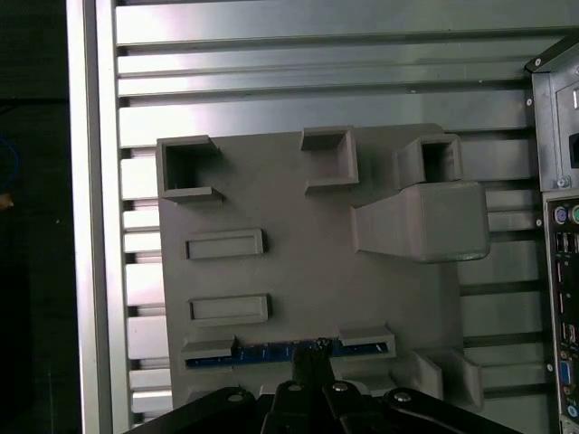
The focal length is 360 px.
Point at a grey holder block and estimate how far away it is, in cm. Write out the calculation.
Pixel: (431, 158)
Edges: (393, 165), (460, 154)
Span in pixels = √((460 - 393)² + (165 - 154)²) = 68 px
Actual span ≈ 4.7 cm
Distance from the camera = focal length · actual span / span in pixels = 360 · 4.7 / 68 = 24.9 cm
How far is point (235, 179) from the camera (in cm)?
26.4
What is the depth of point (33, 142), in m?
1.07
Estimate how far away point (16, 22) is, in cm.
110.0
